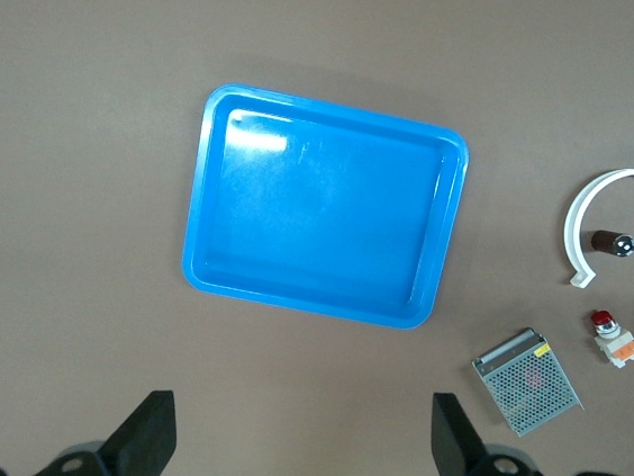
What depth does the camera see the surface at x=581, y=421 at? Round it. Somewhere near 62 cm.
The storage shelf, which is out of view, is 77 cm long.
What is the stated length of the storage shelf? 77 cm
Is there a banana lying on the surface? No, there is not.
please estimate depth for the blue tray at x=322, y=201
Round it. The depth is 58 cm.
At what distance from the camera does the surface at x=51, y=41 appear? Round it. 55 cm, roughly.
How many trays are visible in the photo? There is one tray visible.
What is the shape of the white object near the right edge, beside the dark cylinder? A curved arc
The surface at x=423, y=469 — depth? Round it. Maybe 63 cm.
